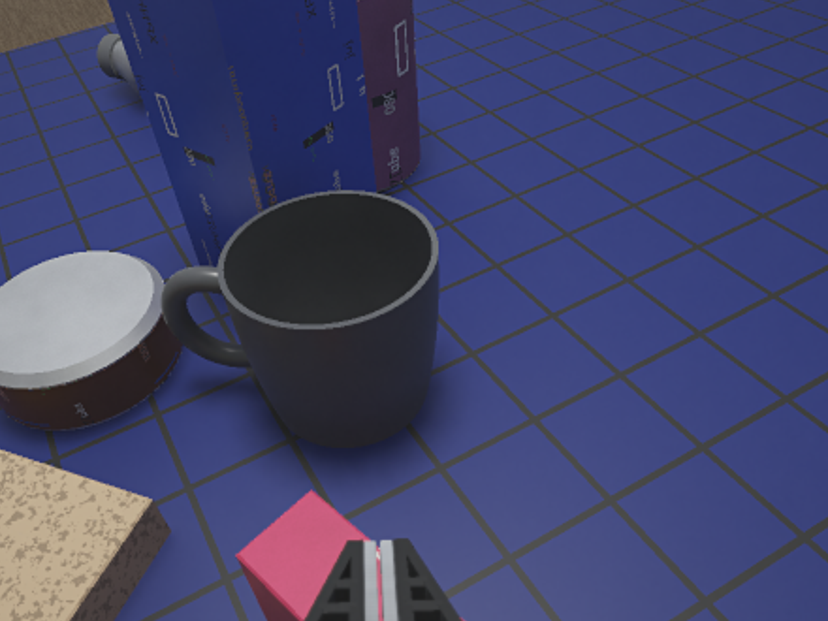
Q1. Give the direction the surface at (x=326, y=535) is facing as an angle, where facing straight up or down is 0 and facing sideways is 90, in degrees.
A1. 0 deg.

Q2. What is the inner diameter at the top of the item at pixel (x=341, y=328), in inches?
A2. 2.9 in.

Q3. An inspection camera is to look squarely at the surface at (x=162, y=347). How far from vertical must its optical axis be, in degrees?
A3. 90 deg.

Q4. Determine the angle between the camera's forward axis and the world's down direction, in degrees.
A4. 48 deg.

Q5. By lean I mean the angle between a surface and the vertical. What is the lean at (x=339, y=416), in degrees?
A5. 7 deg.

